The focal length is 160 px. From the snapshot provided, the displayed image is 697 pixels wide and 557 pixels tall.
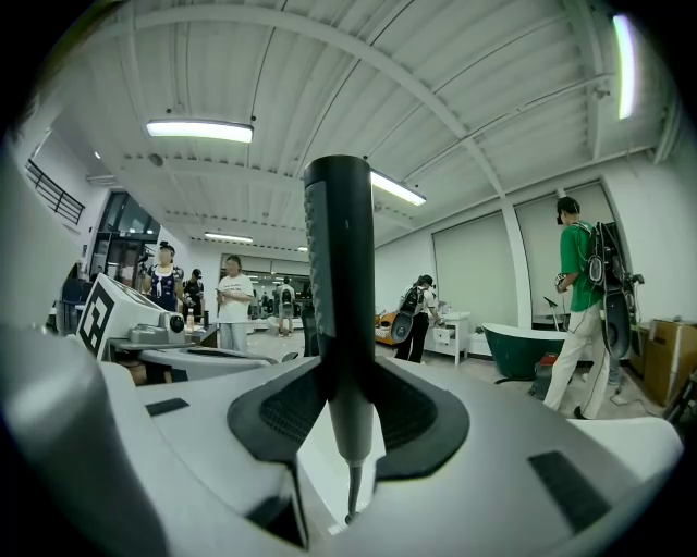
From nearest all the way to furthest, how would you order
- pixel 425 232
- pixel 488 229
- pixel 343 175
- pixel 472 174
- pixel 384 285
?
pixel 343 175
pixel 472 174
pixel 488 229
pixel 425 232
pixel 384 285

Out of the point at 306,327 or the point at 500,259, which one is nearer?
the point at 306,327

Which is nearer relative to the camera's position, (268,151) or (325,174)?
(325,174)

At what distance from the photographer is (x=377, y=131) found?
1.489m

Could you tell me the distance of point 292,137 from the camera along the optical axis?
1.543 m

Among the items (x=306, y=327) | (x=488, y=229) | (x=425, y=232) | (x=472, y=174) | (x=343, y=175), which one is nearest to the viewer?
(x=343, y=175)

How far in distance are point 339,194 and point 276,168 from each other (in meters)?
2.726

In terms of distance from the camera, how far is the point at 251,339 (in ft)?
12.798

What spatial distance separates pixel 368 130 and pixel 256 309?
5.671 metres

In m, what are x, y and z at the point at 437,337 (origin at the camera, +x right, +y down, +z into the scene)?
(1.406, 0.971, 2.412)

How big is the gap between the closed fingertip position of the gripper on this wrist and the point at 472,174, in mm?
3120

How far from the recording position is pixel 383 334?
3585mm

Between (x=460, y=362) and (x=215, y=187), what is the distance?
17.003 feet

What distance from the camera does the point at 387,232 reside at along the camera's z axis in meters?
4.384

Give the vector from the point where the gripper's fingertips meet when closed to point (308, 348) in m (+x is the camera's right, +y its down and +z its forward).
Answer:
(-0.402, 0.641, 1.412)

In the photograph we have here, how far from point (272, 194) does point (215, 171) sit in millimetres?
1090

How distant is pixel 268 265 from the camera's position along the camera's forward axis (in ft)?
17.202

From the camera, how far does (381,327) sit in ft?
12.846

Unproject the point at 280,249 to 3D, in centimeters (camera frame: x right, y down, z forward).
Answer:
(-245.5, -99.7, 548.3)

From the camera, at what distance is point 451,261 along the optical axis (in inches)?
121.95

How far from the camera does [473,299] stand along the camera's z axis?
2658 mm

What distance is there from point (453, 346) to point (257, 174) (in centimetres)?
402.1

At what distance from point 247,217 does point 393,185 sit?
3.317 meters

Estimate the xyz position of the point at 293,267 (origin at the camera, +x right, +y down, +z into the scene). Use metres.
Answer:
(-1.899, -0.366, 5.324)

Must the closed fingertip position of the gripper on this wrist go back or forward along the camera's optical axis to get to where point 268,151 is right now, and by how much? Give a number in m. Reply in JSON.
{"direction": "forward", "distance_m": 1.600}

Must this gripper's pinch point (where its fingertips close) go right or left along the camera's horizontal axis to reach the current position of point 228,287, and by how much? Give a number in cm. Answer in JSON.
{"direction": "left", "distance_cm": 161.2}
